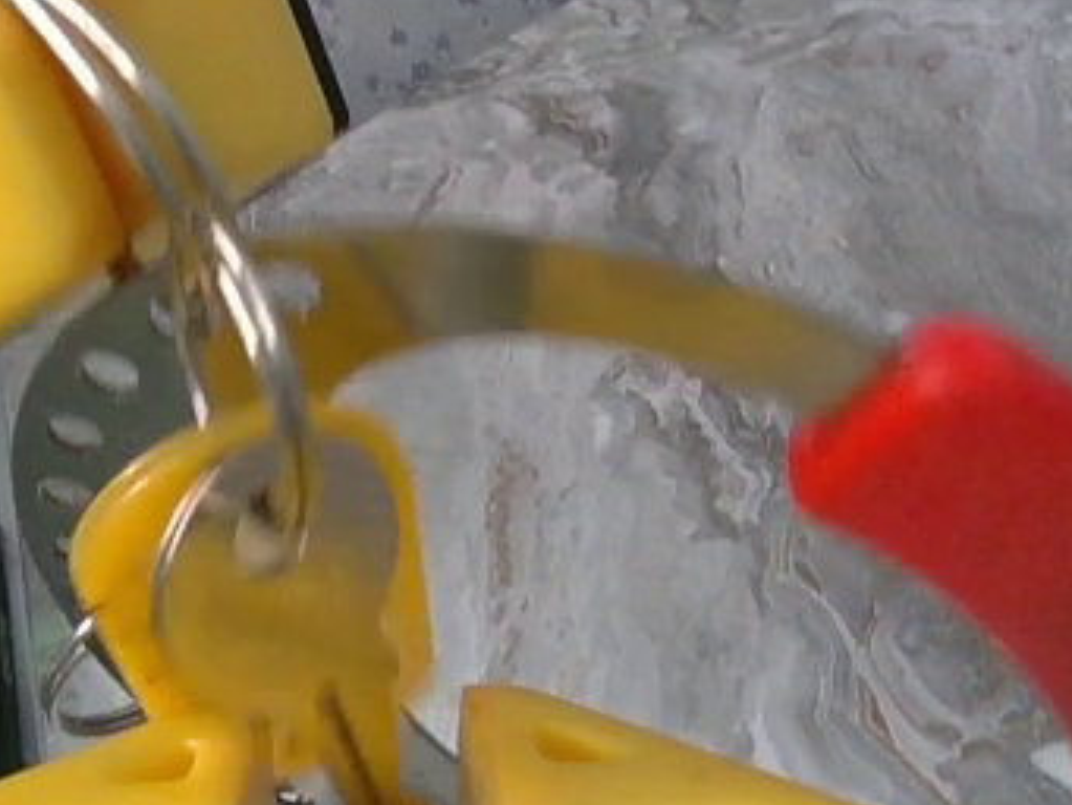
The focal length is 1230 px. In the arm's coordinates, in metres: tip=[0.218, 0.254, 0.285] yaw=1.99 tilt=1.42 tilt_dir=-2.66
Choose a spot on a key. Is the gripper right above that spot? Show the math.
Key: at (350, 611)
Going straight down, the gripper lands at: (366, 752)
Offset right in the image ≈ 0.004 m
Offset up in the image ≈ 0.002 m
Image right, in the arm's axes = (cos(yaw), sin(yaw)) = (cos(1.99), sin(1.99)) = (-0.407, 0.913)
Image up, in the arm's axes = (-sin(yaw), cos(yaw)) = (-0.913, -0.407)
Move = offset right × image right + offset up × image up = 0.004 × (-0.407, 0.913) + 0.002 × (-0.913, -0.407) = (-0.003, 0.003) m
New position = tip + move = (0.218, 0.254) + (-0.003, 0.003) = (0.215, 0.257) m
Length of the move = √((-0.003)² + 0.003²) = 0.004 m
Lined up (within 0.02 m)? 0.004 < 0.02, so yes
